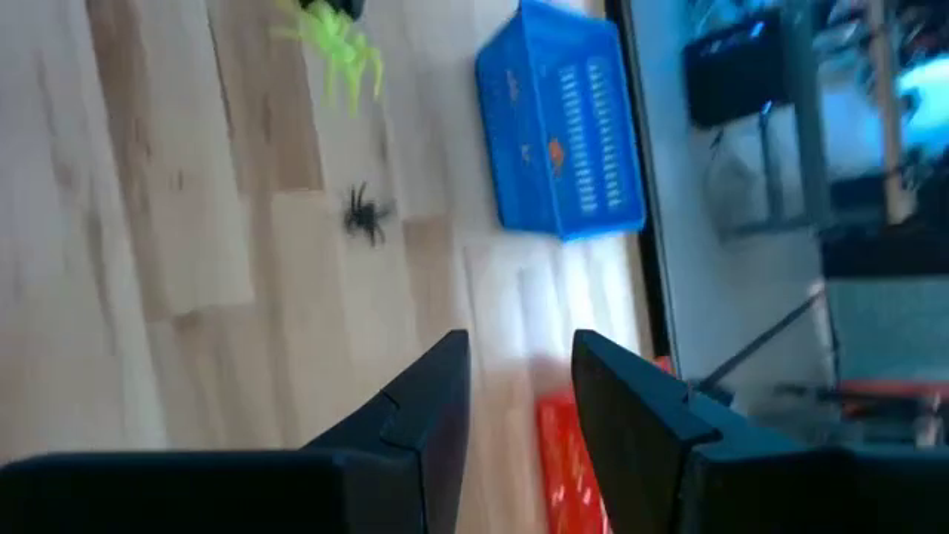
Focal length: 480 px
Q1. If the green spider at 323,24 and the black spider at 366,215 were lined up directly in front of the lens without changing how far each is from it, which would stay fully visible, the black spider at 366,215 or the green spider at 323,24?
A1. the green spider

Q2. Which of the green spider at 323,24 or the black spider at 366,215 could the wrist camera touch with a shorter straight move?
A2. the green spider

